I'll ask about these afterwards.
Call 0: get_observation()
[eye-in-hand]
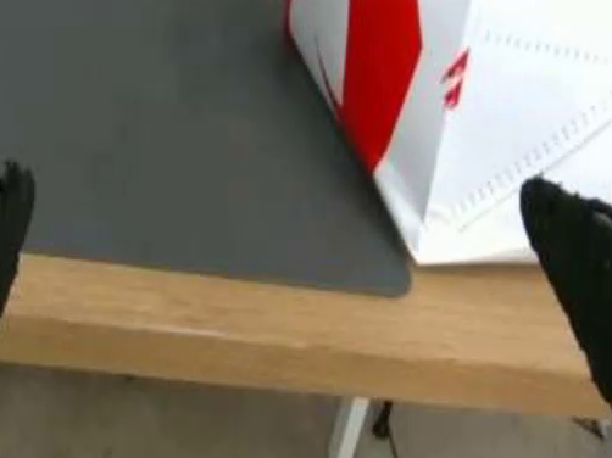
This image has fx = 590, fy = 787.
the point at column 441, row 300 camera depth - 31.4 centimeters.
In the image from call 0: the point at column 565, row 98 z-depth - 29.5 centimeters.
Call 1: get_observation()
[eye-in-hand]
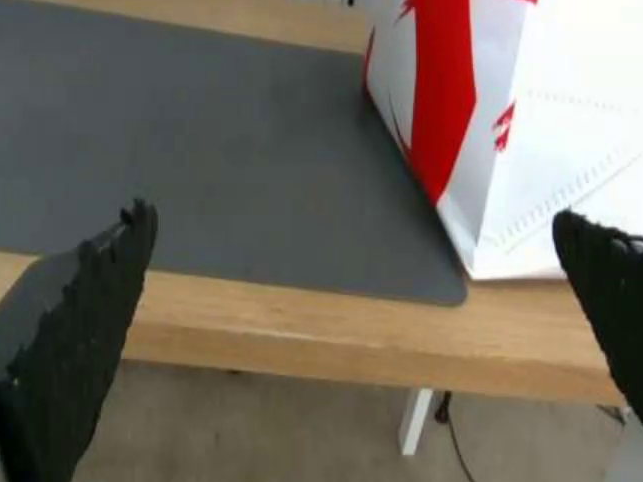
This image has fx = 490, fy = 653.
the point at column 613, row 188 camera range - 29.1 centimeters.
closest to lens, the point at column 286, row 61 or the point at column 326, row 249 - The point at column 326, row 249.
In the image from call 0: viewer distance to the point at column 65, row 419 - 119.1 centimeters.
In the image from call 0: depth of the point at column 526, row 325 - 31.7 centimeters.
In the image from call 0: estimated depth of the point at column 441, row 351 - 29.1 centimeters.
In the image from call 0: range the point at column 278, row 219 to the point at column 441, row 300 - 9.1 centimeters.
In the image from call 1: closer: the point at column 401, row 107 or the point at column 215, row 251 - The point at column 215, row 251.
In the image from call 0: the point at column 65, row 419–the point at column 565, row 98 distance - 114.4 centimeters.
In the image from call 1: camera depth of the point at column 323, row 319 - 27.4 centimeters.
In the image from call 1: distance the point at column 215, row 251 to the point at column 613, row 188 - 24.3 centimeters.
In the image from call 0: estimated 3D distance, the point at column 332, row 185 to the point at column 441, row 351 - 10.8 centimeters.
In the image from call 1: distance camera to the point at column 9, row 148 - 34.2 centimeters.
